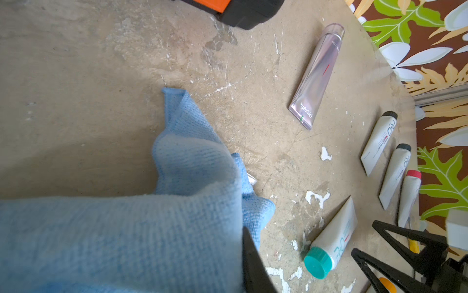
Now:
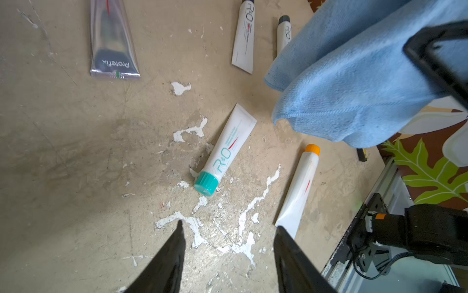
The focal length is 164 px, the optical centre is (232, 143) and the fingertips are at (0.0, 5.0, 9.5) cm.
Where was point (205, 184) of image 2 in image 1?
[322, 263]
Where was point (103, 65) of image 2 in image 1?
[298, 106]
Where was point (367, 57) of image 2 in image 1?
out of view
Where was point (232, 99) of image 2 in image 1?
[349, 188]
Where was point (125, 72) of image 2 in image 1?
[305, 119]
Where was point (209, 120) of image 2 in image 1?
[330, 196]
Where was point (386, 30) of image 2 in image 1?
out of view
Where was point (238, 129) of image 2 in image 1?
[350, 224]
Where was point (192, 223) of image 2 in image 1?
[284, 289]
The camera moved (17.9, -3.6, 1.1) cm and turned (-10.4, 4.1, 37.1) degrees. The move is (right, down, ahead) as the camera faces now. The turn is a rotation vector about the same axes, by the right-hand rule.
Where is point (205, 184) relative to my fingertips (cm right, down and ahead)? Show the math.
In image 1: (322, 263)
Lens distortion: small
Without the rotation = (322, 263) rotated by (10.4, -4.1, -37.1) degrees = (341, 157)
Parallax in x = 341 - 205 = 136 px
Pixels from centre = 341 - 232 = 109 px
Depth = (focal length * move right - pixels from centre * move ahead) / parallax = (164 * 17.9 - 109 * 1.1) / 136 = (2935.6 - 119.9) / 136 = 2815.7 / 136 = 20.7 cm
Right of the camera ≈ -3.4 cm
Down from the camera ≈ 4.8 cm
From the fingertips = (right, down, depth) - fingertips = (-3.4, 4.8, 20.7) - (0.0, 5.0, 9.5) = (-3.4, -0.2, 11.2) cm
Would the fingertips close on that exact spot? no
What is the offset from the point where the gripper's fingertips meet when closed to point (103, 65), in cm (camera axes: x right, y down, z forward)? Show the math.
In image 1: (298, 106)
Lens distortion: small
Without the rotation = (298, 106) rotated by (10.4, -4.1, -37.1) degrees = (243, 45)
Parallax in x = 243 - 103 = 140 px
Pixels from centre = 243 - 232 = 11 px
Depth = (focal length * move right - pixels from centre * move ahead) / parallax = (164 * 17.9 - 11 * 1.1) / 140 = (2935.6 - 12.1) / 140 = 2923.5 / 140 = 20.9 cm
Right of the camera ≈ -16.5 cm
Down from the camera ≈ -9.3 cm
From the fingertips = (right, down, depth) - fingertips = (-16.5, -9.3, 20.9) - (0.0, 5.0, 9.5) = (-16.5, -14.3, 11.4) cm
Would the fingertips close on that exact spot? no
